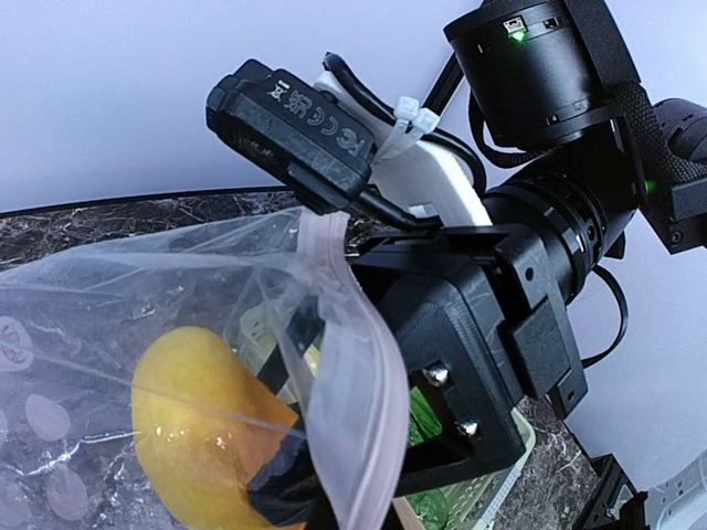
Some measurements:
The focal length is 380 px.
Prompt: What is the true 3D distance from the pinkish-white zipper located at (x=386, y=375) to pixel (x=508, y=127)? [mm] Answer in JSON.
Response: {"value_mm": 112}

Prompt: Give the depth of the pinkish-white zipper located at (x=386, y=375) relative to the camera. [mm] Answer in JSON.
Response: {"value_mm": 79}

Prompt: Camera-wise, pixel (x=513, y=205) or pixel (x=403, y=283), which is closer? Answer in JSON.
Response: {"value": "pixel (x=403, y=283)"}

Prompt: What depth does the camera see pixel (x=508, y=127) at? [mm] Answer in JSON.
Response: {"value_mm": 135}

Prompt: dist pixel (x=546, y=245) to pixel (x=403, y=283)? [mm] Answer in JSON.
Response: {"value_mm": 61}

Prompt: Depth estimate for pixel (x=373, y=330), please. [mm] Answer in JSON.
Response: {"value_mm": 86}

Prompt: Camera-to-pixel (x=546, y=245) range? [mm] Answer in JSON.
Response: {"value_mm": 120}

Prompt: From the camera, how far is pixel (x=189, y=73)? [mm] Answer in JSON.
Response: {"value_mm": 421}

